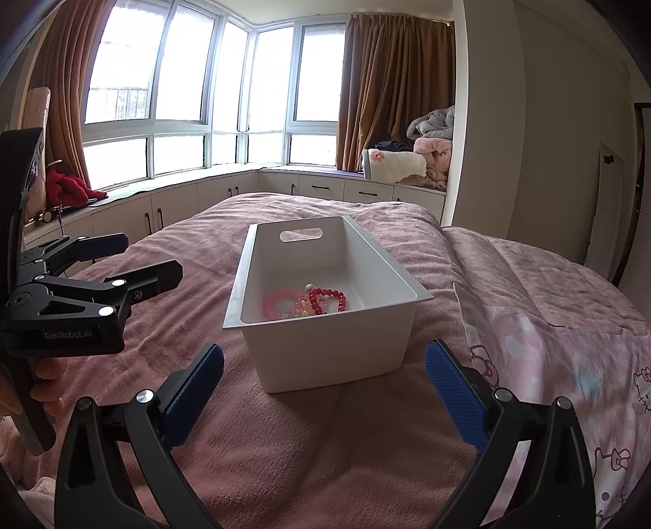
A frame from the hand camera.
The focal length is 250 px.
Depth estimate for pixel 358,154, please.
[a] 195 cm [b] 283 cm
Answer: [a] 195 cm
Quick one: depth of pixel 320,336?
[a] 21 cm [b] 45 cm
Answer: [a] 21 cm
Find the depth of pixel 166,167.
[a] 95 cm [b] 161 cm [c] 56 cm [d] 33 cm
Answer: [b] 161 cm
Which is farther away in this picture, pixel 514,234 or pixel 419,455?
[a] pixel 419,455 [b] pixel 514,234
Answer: [b] pixel 514,234
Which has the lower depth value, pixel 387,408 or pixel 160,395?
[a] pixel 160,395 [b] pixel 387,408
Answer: [a] pixel 160,395
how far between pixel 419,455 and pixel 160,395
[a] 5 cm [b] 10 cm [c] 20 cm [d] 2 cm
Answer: [c] 20 cm
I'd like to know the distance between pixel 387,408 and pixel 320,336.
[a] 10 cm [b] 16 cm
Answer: [a] 10 cm
